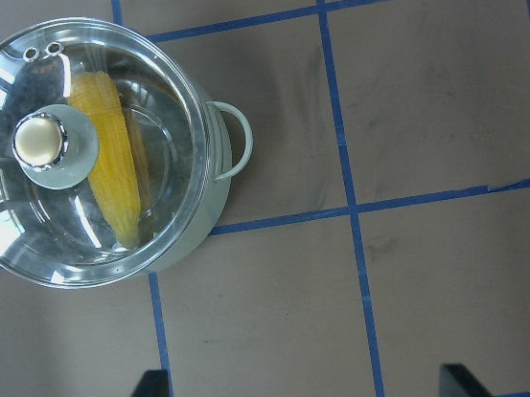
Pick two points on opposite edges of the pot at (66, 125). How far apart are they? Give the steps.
True size ~ 24.2 cm
Edges: (2, 265), (166, 55)
Size in pixels = sqrt((166 - 2)**2 + (265 - 55)**2) = 266 px
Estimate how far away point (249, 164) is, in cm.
52.0
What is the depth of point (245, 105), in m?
0.52
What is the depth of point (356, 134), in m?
0.51
